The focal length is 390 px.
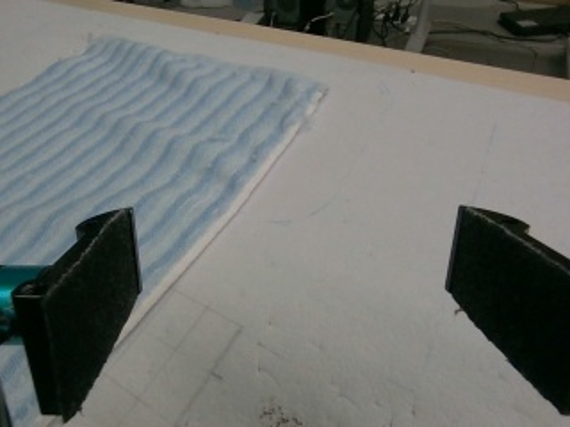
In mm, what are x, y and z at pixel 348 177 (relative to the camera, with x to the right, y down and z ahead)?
(38, -22, 242)

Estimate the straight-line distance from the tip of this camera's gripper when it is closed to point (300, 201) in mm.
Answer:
116

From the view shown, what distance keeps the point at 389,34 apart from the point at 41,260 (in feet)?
6.308

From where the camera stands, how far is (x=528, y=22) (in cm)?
181.5

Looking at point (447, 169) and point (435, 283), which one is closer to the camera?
point (435, 283)

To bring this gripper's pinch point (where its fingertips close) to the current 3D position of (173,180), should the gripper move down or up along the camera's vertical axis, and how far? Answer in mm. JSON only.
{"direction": "up", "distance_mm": 27}

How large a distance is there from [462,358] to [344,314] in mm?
50

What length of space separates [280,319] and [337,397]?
40 millimetres

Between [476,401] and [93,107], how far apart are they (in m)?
0.317

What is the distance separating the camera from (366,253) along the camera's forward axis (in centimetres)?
20.2

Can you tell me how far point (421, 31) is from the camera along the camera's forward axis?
1.709 metres

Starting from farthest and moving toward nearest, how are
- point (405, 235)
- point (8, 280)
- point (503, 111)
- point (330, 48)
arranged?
point (330, 48) > point (503, 111) > point (405, 235) > point (8, 280)

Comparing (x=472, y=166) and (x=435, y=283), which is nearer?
(x=435, y=283)

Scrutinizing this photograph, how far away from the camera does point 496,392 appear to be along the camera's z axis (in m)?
0.156

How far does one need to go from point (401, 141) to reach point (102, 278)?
226 mm

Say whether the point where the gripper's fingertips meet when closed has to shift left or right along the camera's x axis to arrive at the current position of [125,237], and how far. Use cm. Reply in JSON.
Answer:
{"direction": "left", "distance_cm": 3.9}

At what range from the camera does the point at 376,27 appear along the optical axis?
1794mm

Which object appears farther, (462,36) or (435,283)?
(462,36)

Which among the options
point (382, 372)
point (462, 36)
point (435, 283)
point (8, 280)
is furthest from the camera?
point (462, 36)

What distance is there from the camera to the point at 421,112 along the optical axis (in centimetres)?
28.8

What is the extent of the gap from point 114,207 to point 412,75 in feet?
0.828

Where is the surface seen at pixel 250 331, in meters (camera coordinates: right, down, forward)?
(-0.016, 0.053, 0.173)

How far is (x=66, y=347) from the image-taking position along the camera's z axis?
6.5cm

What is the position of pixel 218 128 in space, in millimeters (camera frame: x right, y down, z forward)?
(-49, -62, 279)

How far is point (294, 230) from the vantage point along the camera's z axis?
0.213 metres

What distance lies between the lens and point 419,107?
11.51 inches

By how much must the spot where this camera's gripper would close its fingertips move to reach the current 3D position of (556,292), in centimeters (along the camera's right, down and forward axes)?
(4.8, 0.7, -4.2)
